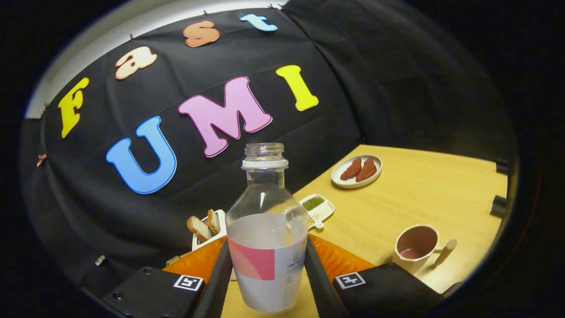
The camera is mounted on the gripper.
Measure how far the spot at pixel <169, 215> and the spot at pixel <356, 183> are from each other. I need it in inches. Just about 28.9in.
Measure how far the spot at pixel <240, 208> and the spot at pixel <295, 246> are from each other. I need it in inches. Just about 1.9in.
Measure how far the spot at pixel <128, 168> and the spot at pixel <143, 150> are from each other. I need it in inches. Just about 4.4in.
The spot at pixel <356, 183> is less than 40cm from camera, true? No
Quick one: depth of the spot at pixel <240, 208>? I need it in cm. Looks like 10.9cm.
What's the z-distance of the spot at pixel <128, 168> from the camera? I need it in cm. 48.2cm from the camera.
